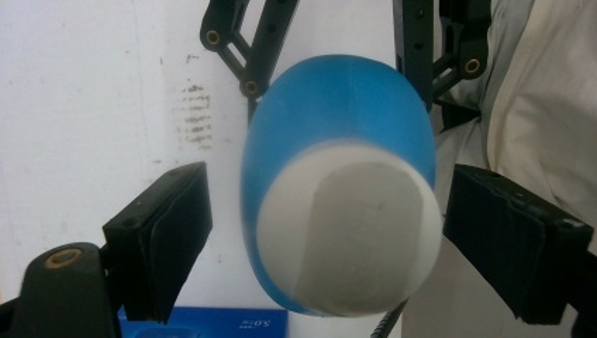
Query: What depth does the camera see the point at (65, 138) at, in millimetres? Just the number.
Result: 351
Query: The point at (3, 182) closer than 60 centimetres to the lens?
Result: Yes
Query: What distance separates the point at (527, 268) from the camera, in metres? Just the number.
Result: 0.084
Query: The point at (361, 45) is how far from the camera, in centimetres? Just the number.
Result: 33.1
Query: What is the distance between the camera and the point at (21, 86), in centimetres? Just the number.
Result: 34.4
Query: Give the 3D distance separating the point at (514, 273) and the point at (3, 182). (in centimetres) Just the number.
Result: 49.5
